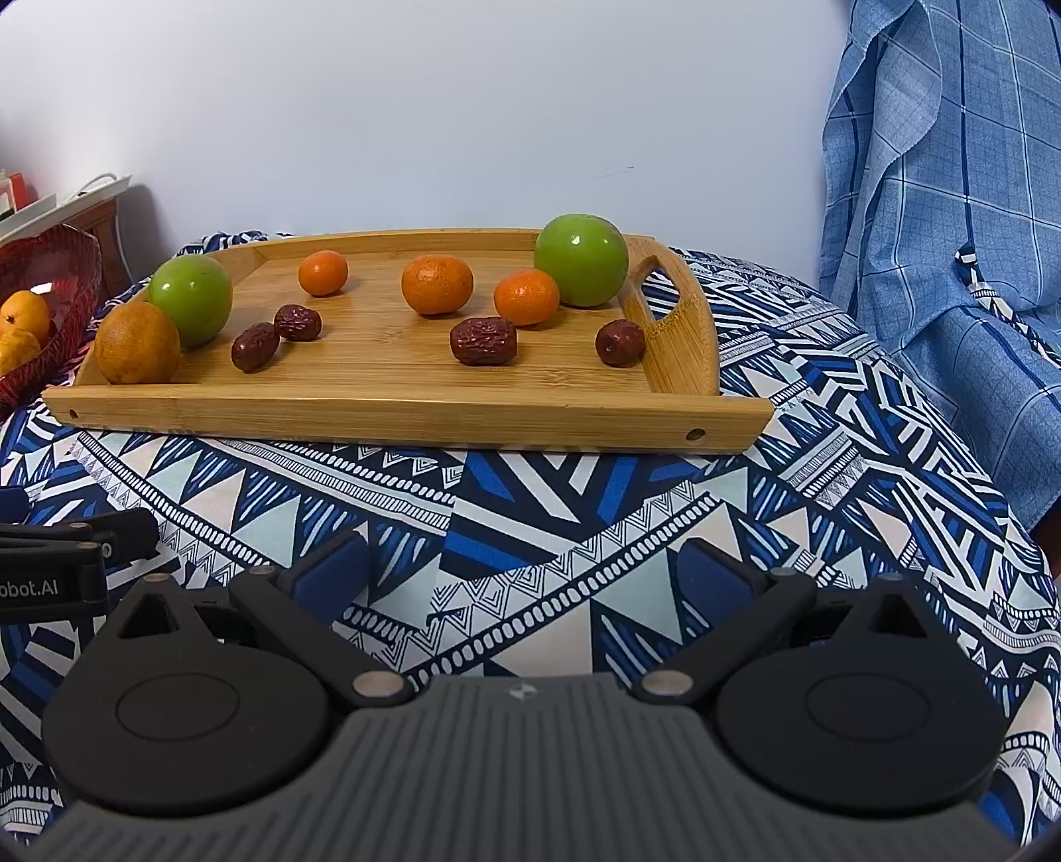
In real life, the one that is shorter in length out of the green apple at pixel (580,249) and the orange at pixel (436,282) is the orange.
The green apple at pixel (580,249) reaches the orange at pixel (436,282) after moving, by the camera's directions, 8 cm left, 2 cm down and 1 cm back.
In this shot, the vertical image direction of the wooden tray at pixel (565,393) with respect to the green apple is down.
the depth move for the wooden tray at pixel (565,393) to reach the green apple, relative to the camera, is farther
